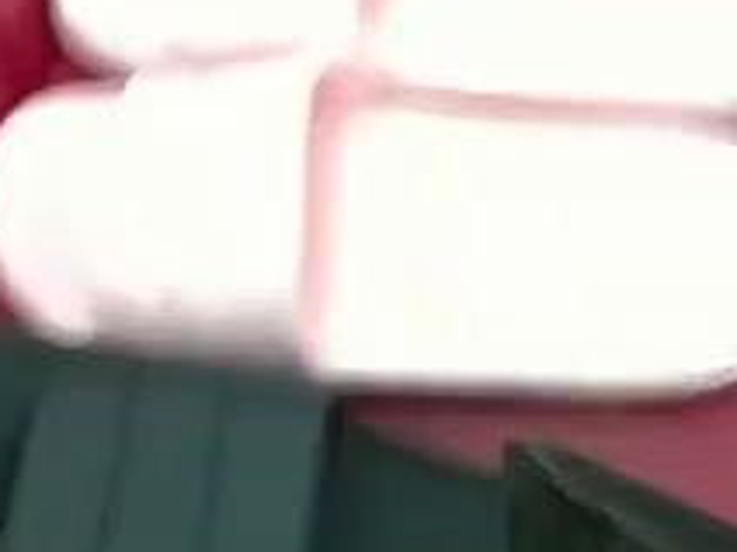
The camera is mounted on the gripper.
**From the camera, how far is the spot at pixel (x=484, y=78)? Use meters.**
0.350

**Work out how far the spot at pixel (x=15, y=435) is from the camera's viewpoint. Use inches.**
10.1

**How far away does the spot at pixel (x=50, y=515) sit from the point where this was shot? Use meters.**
0.246

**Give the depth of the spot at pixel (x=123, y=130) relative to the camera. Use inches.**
13.5

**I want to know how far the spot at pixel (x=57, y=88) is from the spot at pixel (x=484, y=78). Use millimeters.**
154

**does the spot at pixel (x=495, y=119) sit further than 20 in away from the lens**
No.

